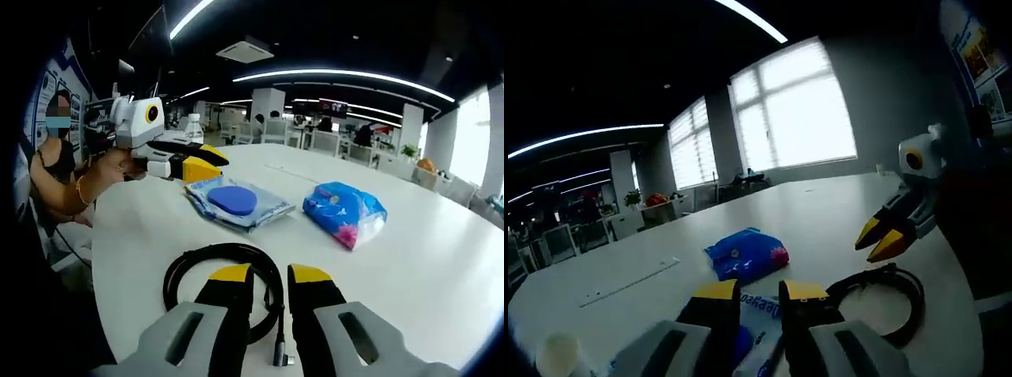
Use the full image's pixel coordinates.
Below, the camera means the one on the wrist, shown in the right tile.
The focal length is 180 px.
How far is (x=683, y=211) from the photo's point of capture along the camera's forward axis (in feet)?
10.153

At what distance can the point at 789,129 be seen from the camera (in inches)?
99.60

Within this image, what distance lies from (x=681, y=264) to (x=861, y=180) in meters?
1.144

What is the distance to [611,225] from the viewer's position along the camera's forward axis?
2.083m

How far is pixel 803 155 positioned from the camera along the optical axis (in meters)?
2.499

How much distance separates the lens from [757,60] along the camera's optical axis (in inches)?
102.06

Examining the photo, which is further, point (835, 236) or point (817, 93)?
point (817, 93)

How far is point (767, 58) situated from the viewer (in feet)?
8.097

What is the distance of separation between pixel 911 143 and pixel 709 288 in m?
0.274

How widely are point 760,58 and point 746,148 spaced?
5.449ft

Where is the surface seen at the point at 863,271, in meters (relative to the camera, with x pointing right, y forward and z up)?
(0.146, 0.208, -0.117)

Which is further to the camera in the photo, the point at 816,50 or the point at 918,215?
the point at 816,50

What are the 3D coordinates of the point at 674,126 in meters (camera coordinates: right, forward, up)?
(-2.340, 4.396, 1.719)

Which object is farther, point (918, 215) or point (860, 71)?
point (860, 71)

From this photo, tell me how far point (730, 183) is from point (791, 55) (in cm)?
246.7

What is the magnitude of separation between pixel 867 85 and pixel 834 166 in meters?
1.161

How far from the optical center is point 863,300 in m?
0.166

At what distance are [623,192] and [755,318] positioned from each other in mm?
5331

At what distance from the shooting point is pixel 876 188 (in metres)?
0.751

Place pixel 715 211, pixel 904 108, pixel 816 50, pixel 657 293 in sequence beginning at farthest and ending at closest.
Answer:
pixel 816 50
pixel 904 108
pixel 715 211
pixel 657 293

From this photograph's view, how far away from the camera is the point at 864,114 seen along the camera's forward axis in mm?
1785

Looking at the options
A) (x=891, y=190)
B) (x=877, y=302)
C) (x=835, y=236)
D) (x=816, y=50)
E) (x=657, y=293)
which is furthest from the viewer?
(x=816, y=50)

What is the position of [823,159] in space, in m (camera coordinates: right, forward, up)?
(0.852, 2.322, 0.392)
